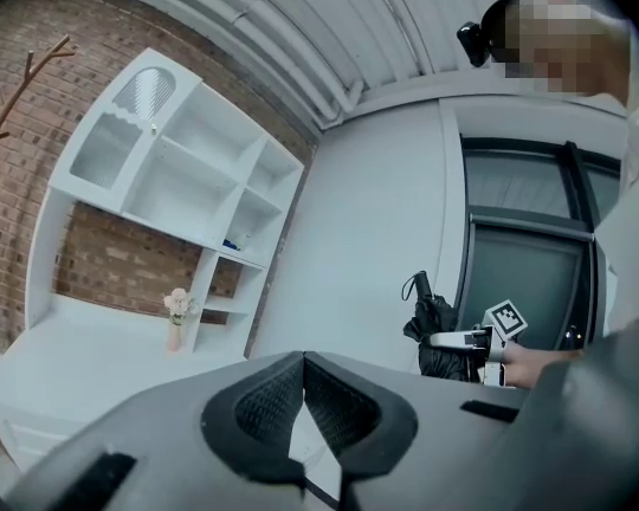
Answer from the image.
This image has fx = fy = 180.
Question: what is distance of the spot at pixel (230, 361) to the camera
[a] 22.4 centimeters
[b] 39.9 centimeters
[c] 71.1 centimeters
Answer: c

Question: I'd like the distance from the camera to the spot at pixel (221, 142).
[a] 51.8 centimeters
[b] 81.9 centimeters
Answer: b

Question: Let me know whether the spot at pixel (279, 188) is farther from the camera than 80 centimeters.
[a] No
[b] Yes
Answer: b

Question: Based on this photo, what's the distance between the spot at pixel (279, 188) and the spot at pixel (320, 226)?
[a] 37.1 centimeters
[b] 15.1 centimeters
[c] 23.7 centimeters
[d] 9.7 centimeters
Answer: a

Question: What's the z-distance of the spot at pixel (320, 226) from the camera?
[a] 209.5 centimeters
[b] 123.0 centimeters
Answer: b

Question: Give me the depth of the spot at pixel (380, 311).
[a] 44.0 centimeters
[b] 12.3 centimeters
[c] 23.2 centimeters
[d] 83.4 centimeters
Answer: d

